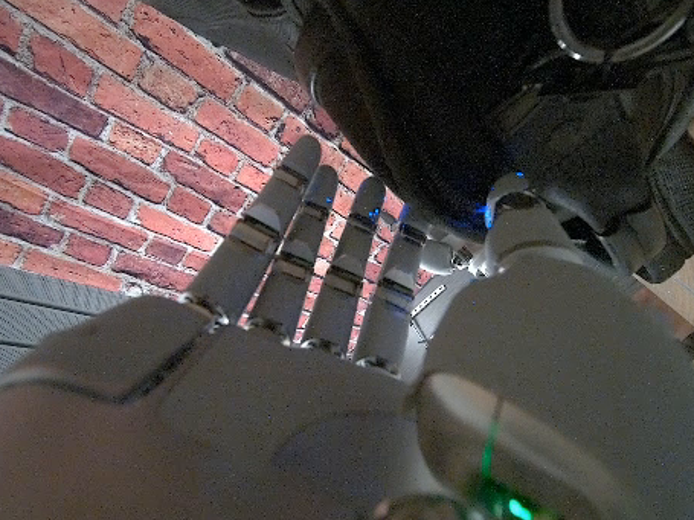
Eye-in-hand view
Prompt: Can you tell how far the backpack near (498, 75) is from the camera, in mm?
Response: 127 millimetres

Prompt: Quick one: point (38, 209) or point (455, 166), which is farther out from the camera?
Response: point (38, 209)

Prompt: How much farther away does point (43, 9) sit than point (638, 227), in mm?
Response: 402 millimetres

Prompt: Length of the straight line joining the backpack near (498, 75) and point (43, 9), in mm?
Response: 756 millimetres

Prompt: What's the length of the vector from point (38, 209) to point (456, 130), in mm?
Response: 904 millimetres

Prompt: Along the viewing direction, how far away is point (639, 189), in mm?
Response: 145 millimetres

